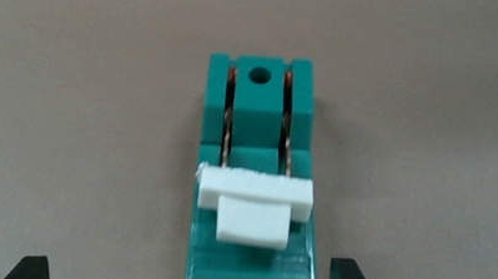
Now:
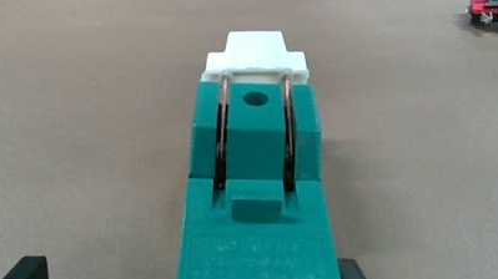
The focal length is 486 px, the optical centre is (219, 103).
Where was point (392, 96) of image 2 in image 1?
[394, 36]
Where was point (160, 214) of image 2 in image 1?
[177, 156]
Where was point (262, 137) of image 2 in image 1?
[263, 117]
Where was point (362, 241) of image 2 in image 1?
[344, 186]
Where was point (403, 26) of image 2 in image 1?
out of view
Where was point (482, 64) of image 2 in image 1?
out of view
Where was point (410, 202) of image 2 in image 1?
[390, 150]
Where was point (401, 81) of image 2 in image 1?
[405, 18]
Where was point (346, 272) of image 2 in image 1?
on the gripper
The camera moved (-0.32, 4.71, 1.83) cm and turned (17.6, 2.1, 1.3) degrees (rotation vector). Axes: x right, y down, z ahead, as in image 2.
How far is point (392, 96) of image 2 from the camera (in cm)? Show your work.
Same point in image 1: (394, 36)
Lens distortion: small
Corrected for the turn = (394, 36) rotated by (-17.6, -2.1, -1.3) degrees = (375, 183)
Shift in y = 183 - 96 = 87 px
Pixels from centre = 183 - 103 = 80 px
Depth = (focal length * move down - pixels from centre * move ahead) / shift = (486 * 4.71 - 80 * 1.83) / 87 = (2289.06 - 146.4) / 87 = 2142.66 / 87 = 24.6 cm
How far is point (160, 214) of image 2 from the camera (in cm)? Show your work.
Same point in image 1: (177, 156)
Lens distortion: small
Corrected for the turn = (177, 156) rotated by (-17.6, -2.1, -1.3) degrees = (158, 319)
Shift in y = 319 - 214 = 105 px
Pixels from centre = 319 - 103 = 216 px
Depth = (focal length * move down - pixels from centre * move ahead) / shift = (486 * 4.71 - 216 * 1.83) / 105 = (2289.06 - 395.28) / 105 = 1893.78 / 105 = 18.0 cm
